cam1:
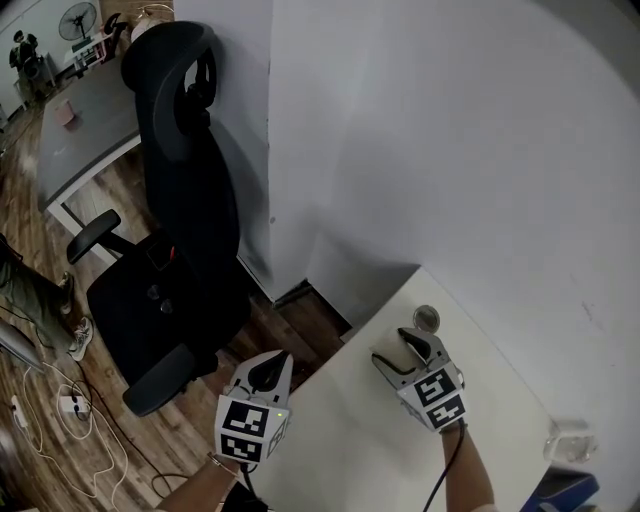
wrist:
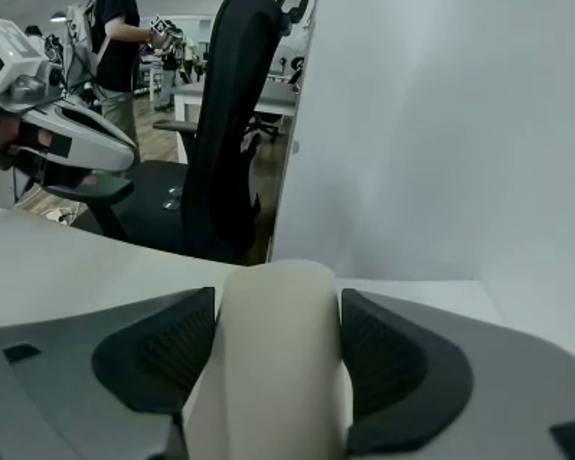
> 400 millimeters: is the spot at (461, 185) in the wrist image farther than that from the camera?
no
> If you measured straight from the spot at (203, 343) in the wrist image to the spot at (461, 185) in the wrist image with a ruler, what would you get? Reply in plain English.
Straight line: 285 millimeters.
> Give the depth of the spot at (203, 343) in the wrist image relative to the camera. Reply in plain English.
90 millimeters.
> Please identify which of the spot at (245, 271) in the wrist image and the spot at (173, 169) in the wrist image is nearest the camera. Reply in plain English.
The spot at (245, 271) in the wrist image is the nearer one.
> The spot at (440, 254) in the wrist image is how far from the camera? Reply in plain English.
247 millimeters, roughly.
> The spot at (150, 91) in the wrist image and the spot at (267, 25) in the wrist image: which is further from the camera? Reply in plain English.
The spot at (150, 91) in the wrist image.
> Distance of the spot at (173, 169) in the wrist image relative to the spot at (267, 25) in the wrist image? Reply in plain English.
It comes to 700 millimeters.
